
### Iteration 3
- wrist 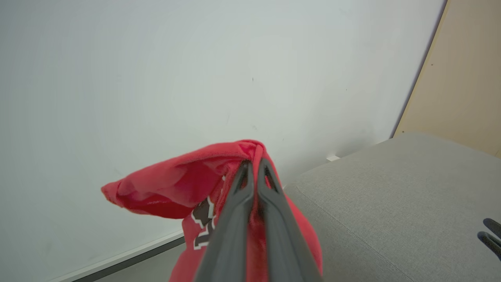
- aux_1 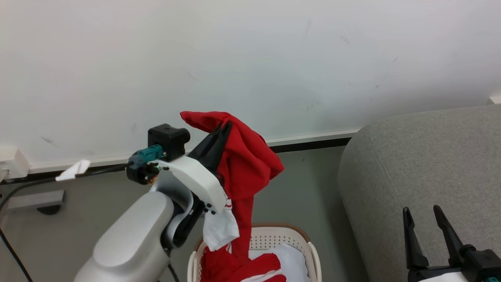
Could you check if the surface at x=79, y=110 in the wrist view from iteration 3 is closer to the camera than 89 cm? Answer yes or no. yes
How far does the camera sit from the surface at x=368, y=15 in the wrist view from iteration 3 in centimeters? 81.5 cm

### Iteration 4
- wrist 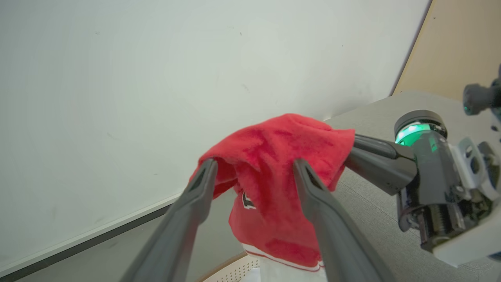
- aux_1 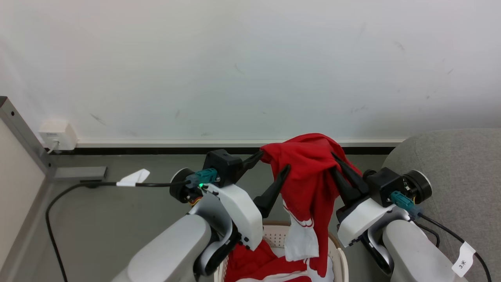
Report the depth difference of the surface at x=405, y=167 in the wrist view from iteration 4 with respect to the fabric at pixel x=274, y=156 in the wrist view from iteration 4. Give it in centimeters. 2.1 cm

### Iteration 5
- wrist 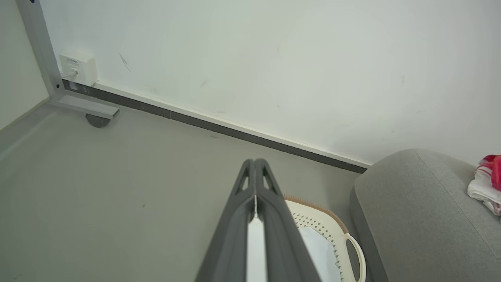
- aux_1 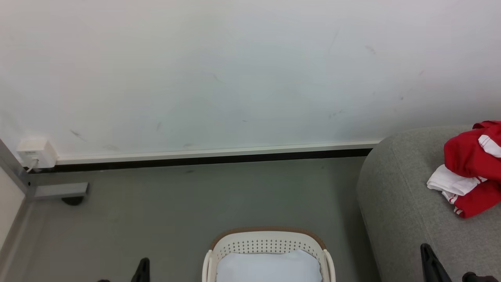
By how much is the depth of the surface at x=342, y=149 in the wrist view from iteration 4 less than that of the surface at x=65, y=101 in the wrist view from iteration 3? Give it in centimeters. 26.6 cm
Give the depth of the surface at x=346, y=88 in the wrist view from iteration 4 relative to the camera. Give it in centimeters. 110.3 cm
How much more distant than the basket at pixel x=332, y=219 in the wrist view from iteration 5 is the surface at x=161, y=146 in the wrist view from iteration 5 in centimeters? 16.9 cm
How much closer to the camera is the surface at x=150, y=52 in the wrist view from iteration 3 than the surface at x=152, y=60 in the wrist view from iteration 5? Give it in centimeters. 18.9 cm
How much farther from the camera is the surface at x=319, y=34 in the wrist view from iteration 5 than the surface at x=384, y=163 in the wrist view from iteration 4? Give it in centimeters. 42.4 cm
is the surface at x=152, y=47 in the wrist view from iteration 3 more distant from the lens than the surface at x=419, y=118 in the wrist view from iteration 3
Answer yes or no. no
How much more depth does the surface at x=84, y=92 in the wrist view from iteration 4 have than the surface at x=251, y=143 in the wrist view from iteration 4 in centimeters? 32.2 cm
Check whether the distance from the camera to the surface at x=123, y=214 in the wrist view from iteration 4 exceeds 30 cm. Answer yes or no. yes
